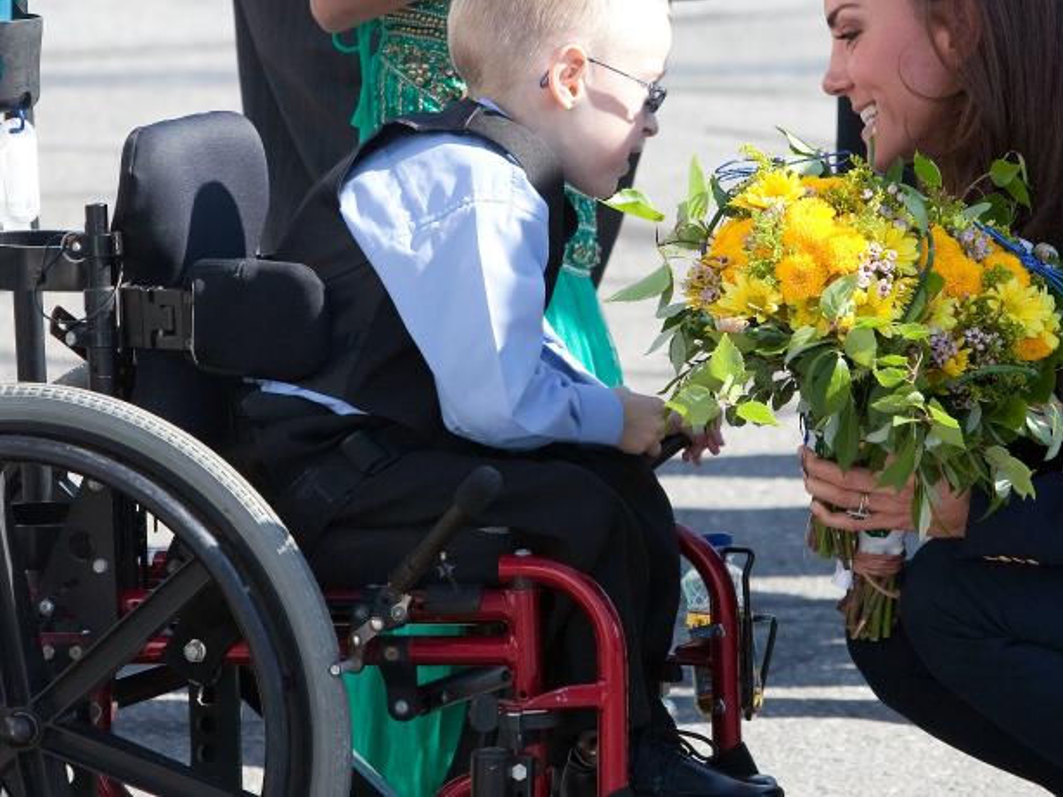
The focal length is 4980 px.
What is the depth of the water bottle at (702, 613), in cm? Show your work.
Edges: (710, 533), (709, 713)
True size ≈ 20.5 cm
Apparent size = √((710 - 709)² + (713 - 533)²) = 180 px
Depth = focal length · true size / apparent size = 4980 · 20.5 / 180 = 567.2 cm
